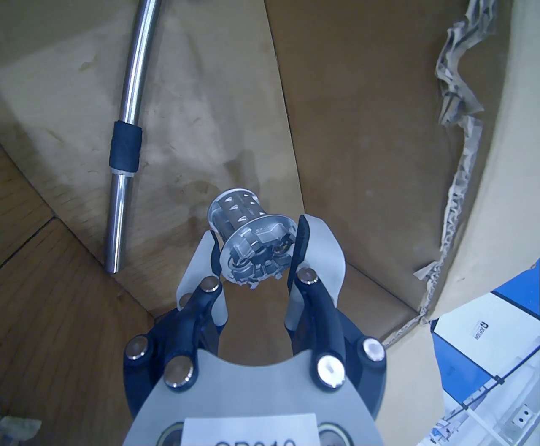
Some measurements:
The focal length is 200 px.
What is the depth separation between the spot at pixel <211, 286> and the metal tube at <126, 127>, the farther of the two in cm? Roughly is fine. Format: JSON
=> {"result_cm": 5}
Let me know the depth of the spot at pixel <217, 161>. Use cm. Roughly is fine. Format: JSON
=> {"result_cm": 19}
Determine whether the spot at pixel <411, 252> is positioned at a distance of less than 8 cm from the camera. Format: JSON
=> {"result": false}
Is the spot at pixel <176, 202> or is the spot at pixel <143, 391> the farther one from the camera? Format: JSON
=> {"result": "spot at pixel <176, 202>"}
The spot at pixel <185, 327> vs the spot at pixel <388, 298>, which is nearer the lens? Format: JSON
=> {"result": "spot at pixel <185, 327>"}
Could you tell me how far apart the metal tube at <126, 127> and the spot at pixel <217, 161> really are in cm? Roughly is fine. Format: JSON
=> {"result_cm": 7}
